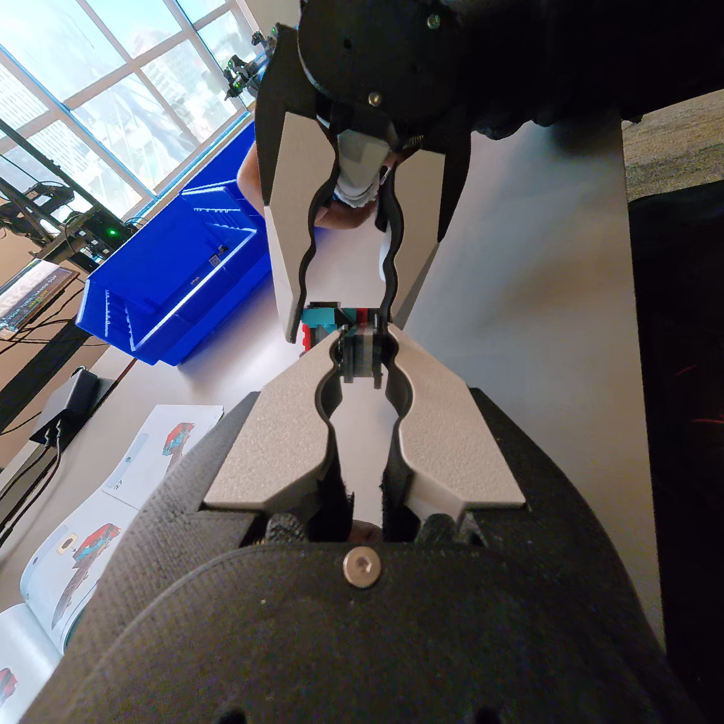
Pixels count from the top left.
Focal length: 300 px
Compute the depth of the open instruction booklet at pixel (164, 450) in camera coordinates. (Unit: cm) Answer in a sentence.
The range from the camera to the open instruction booklet at pixel (164, 450) is 29.0 centimetres.

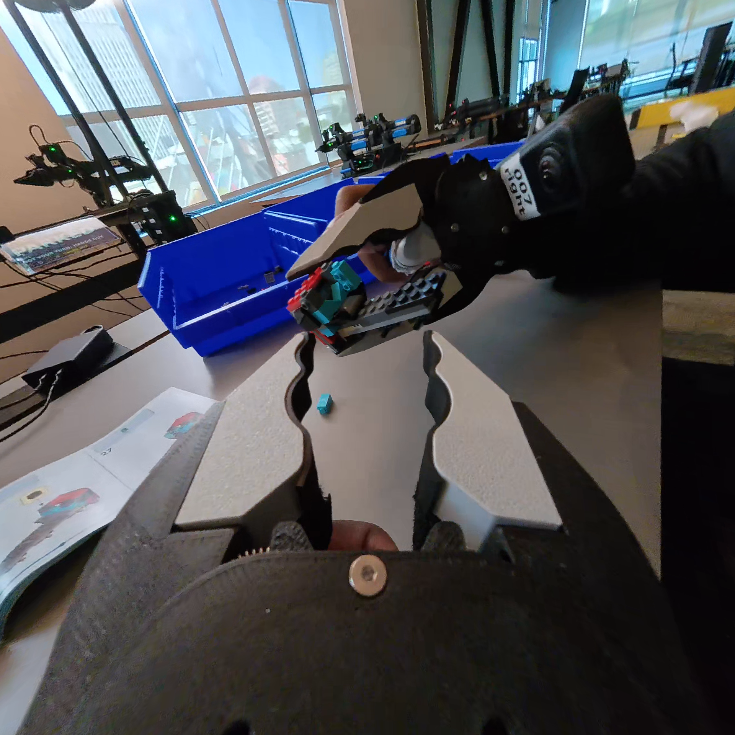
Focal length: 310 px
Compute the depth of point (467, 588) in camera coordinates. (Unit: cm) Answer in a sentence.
The range from the camera to point (467, 588) is 4.9 centimetres.

